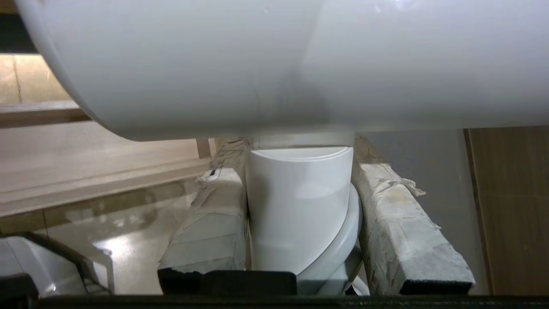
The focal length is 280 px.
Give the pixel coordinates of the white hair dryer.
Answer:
(300, 85)

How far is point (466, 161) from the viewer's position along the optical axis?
1103mm

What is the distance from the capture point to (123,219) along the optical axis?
0.969 meters

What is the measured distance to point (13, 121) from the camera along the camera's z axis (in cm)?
63.4

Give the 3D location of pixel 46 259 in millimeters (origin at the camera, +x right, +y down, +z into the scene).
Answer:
(-564, 257, 675)

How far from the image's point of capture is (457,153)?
1.082m

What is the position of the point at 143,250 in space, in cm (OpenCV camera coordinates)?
(-47.7, 34.6, 99.3)

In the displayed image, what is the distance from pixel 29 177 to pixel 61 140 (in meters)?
0.108

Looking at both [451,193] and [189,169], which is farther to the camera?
[451,193]

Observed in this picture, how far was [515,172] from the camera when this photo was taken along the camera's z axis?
3.417 feet

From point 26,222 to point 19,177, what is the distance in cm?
28.1

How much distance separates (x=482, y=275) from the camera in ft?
3.815

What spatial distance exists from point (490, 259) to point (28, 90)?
1.809 meters

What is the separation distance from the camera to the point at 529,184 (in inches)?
39.81

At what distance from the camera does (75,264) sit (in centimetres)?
71.5

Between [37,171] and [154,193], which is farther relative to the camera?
[154,193]

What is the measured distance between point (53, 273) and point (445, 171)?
51.68 inches

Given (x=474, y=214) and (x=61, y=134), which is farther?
(x=474, y=214)
